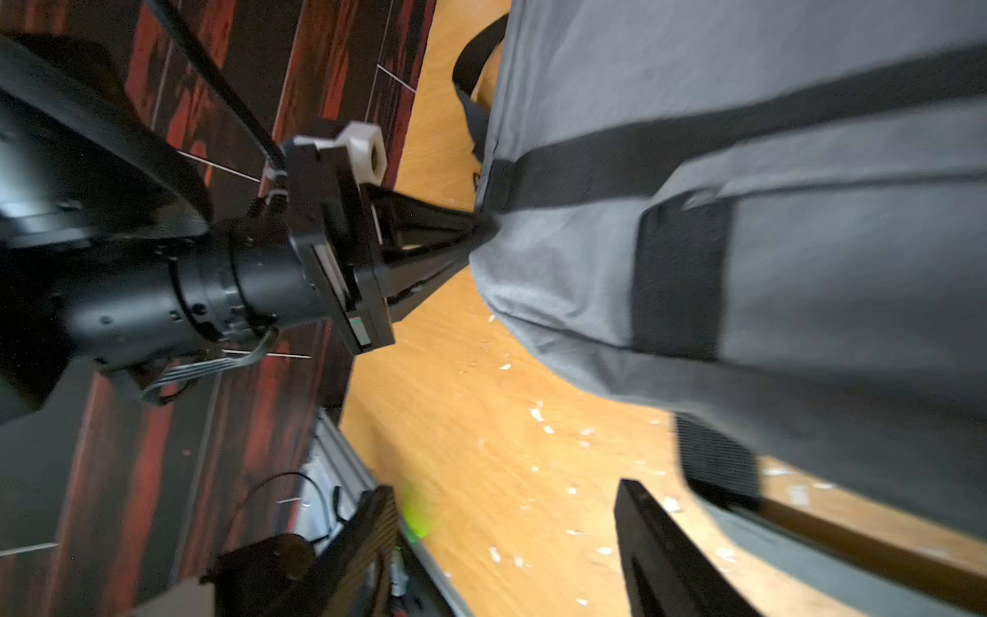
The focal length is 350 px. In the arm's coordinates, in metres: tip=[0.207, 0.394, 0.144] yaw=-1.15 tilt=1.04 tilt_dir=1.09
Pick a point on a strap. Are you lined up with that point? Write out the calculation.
Strap: pixel (478, 50)
Going straight down, the gripper lands at: (676, 462)
Gap right in the picture ≈ -0.147 m
Gap up in the picture ≈ 0.376 m
Picture right, in the arm's axes = (cos(yaw), sin(yaw)) = (cos(-1.15), sin(-1.15)) = (0.408, -0.913)
Picture up, in the arm's axes = (-sin(yaw), cos(yaw)) = (0.913, 0.408)
Move = gap right × picture right + gap up × picture up = -0.147 × (0.408, -0.913) + 0.376 × (0.913, 0.408) = (0.283, 0.288) m
Goal = tip + move = (0.207, 0.394) + (0.283, 0.288) = (0.490, 0.682) m
Length of the move = √(0.283² + 0.288²) = 0.404 m
Lined up (within 0.02 m)? 0.404 ≥ 0.02, so no
